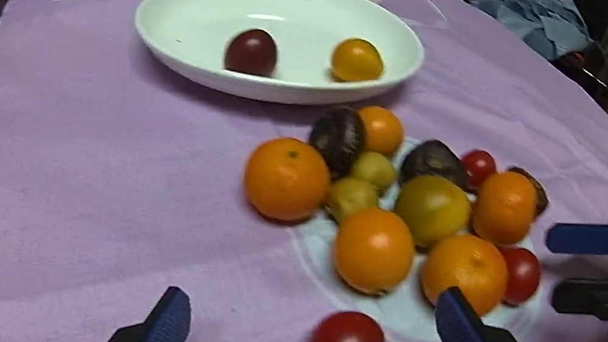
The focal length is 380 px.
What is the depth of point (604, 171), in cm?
30.1
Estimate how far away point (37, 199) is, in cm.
16.2
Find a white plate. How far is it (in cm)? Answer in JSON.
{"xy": [190, 5], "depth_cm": 32.6}
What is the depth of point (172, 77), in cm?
25.7
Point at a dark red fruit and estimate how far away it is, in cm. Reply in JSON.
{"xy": [251, 50], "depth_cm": 23.4}
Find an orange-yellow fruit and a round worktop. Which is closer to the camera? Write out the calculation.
Orange-yellow fruit: at (357, 60), depth ≈ 26.1 cm
Round worktop: at (8, 181), depth ≈ 16.2 cm
Depths: 16.2 < 26.1
Closer: round worktop
